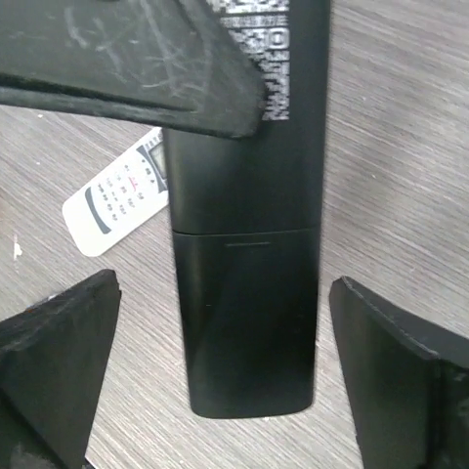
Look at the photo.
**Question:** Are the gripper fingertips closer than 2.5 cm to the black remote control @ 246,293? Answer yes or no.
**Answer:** No.

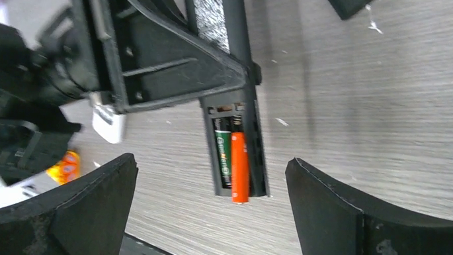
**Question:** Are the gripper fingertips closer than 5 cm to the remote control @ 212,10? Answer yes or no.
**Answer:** No.

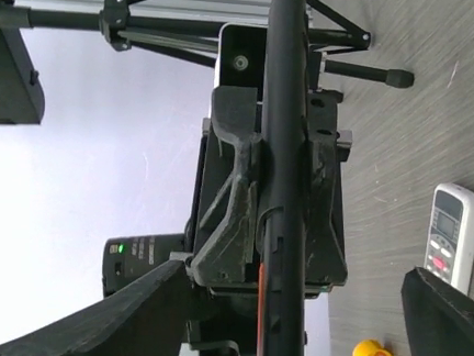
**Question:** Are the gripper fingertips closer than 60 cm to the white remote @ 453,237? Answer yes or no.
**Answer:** Yes.

